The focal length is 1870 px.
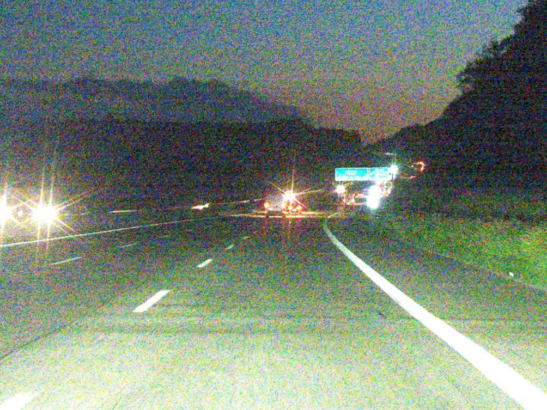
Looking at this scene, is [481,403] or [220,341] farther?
[220,341]

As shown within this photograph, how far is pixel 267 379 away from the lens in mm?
16139

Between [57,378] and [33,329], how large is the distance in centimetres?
608

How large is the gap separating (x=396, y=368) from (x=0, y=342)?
4.76 m

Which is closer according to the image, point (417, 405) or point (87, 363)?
point (417, 405)

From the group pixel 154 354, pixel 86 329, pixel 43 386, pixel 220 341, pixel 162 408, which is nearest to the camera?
pixel 162 408

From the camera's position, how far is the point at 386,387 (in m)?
15.7

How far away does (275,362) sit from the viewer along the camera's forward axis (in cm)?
1780

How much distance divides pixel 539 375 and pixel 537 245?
930 inches

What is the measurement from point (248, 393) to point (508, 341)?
6.55 meters

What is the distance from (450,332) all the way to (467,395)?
7.39 metres

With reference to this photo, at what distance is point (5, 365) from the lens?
1724 centimetres

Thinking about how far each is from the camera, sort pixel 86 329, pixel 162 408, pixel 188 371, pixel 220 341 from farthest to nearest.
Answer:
pixel 86 329 > pixel 220 341 > pixel 188 371 > pixel 162 408

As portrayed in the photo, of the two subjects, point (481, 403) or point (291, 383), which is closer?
point (481, 403)

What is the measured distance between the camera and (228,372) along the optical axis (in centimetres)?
1675

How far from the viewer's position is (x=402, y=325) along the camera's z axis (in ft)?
77.7

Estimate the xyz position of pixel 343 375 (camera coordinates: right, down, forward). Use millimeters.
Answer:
(619, 1507, 16534)

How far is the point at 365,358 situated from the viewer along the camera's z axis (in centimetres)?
1843

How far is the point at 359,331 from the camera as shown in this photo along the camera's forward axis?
22.3 metres

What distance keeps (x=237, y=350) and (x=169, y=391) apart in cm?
415

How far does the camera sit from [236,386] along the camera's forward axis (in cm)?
1553

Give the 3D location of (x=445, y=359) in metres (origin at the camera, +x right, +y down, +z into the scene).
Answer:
(1.70, 1.51, 18.38)

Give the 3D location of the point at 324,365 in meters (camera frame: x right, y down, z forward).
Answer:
(0.48, 1.50, 17.56)
